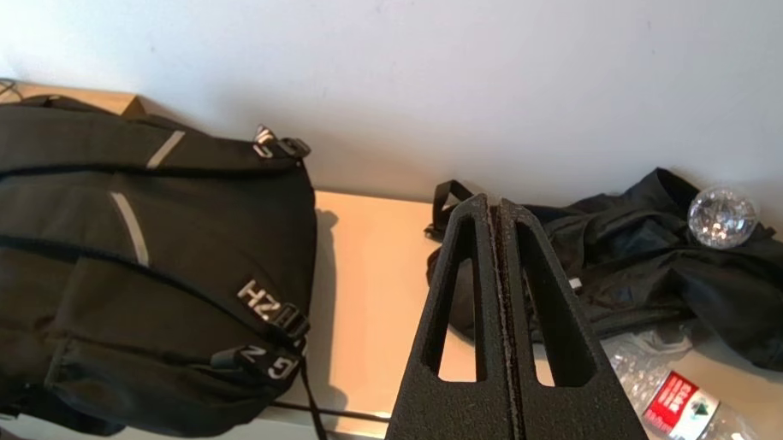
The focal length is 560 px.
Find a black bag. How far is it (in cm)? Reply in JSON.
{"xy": [109, 235], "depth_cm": 48.4}
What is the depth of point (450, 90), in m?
0.683
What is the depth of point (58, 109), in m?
0.592
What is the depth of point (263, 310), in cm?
51.9
